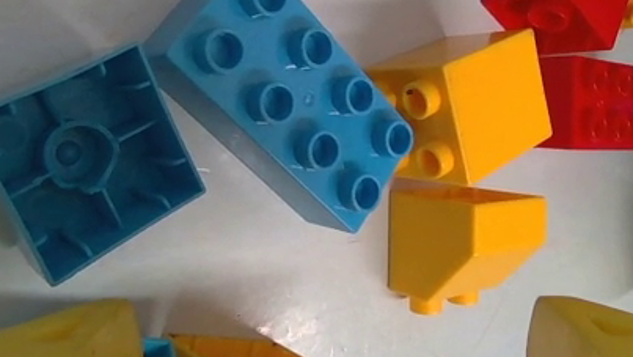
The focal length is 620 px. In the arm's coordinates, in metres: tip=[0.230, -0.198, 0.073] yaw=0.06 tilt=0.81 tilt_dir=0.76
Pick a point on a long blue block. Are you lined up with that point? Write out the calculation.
Long blue block: pixel (281, 87)
Going straight down, the gripper lands at: (171, 264)
Offset right in the image ≈ 0.013 m
Offset up in the image ≈ 0.039 m
Image right, in the arm's axes = (cos(yaw), sin(yaw)) = (cos(0.06), sin(0.06)) = (0.998, 0.060)
Image up, in the arm's axes = (-sin(yaw), cos(yaw)) = (-0.060, 0.998)
Move = offset right × image right + offset up × image up = 0.013 × (0.998, 0.060) + 0.039 × (-0.060, 0.998) = (0.011, 0.040) m
New position = tip + move = (0.230, -0.198) + (0.011, 0.040) = (0.241, -0.158) m
Length of the move = √(0.011² + 0.040²) = 0.041 m
Lined up (within 0.02 m)? 0.041 ≥ 0.02, so no
